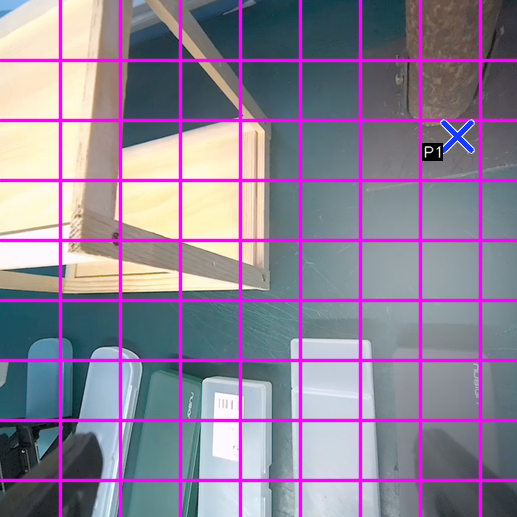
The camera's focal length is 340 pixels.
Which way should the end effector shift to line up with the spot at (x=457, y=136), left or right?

right

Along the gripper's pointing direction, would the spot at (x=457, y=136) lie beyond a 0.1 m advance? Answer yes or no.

yes

